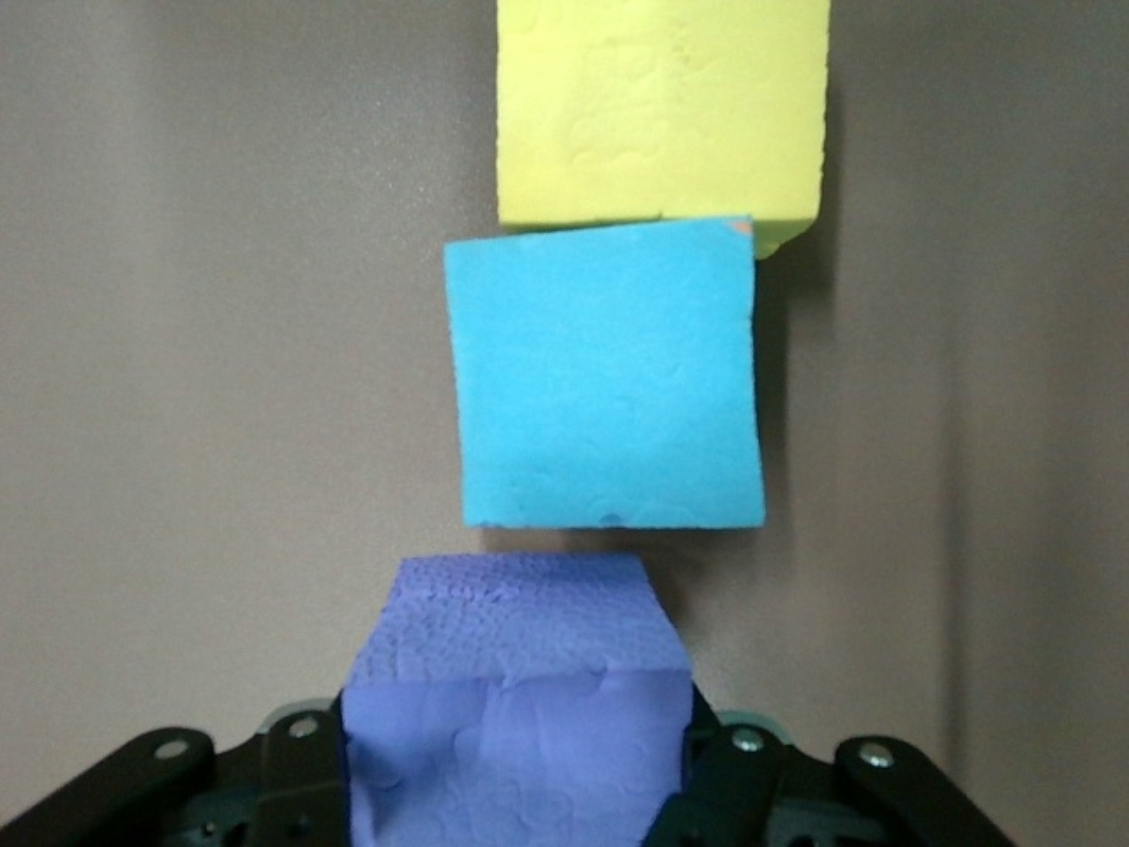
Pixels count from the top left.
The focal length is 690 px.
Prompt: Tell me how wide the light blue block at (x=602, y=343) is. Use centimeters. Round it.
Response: About 6 centimeters, judging by the image.

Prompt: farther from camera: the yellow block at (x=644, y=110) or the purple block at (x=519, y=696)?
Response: The yellow block is deeper.

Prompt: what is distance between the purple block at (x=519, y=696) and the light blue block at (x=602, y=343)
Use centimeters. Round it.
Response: Around 7 centimeters.

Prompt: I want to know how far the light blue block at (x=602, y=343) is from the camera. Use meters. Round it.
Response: Somewhere near 0.13 meters.

